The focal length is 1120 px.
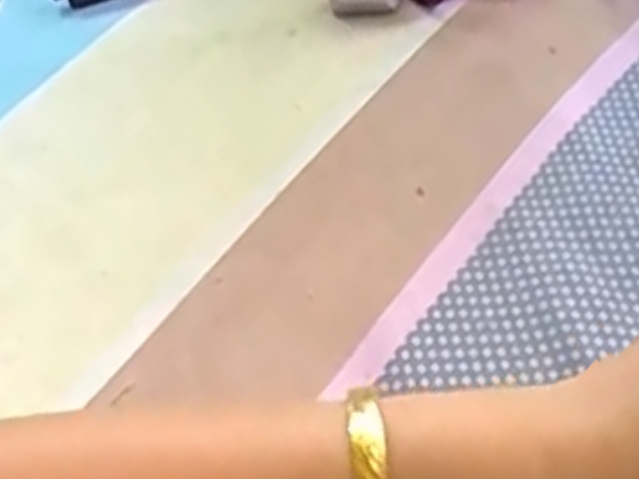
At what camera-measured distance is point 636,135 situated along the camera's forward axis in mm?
427

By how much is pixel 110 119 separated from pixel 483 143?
0.16 m

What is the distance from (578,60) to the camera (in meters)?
0.46

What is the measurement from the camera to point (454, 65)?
0.47m

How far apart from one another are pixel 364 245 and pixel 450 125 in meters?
0.07

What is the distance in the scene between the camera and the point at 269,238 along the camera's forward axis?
41.3 cm

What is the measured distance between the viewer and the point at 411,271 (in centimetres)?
39.2

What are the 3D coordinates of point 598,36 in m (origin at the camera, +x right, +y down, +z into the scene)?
(0.118, -0.085, 0.471)

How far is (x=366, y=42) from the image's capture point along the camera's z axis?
0.50 metres

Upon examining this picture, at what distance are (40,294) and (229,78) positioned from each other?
0.428 ft

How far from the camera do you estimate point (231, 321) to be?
386mm

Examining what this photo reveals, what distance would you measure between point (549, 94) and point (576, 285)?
10.2cm

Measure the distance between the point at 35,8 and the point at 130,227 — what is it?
0.18m

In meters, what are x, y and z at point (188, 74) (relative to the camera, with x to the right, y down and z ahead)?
(-0.056, -0.071, 0.490)

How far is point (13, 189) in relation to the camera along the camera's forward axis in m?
0.46

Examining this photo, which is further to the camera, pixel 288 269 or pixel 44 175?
pixel 44 175

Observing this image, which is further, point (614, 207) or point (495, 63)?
point (495, 63)

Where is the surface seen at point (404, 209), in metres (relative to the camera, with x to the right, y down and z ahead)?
(0.031, -0.011, 0.414)

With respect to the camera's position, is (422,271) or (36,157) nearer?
(422,271)

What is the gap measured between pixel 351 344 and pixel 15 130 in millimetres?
200

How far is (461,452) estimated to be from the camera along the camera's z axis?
10.50 inches
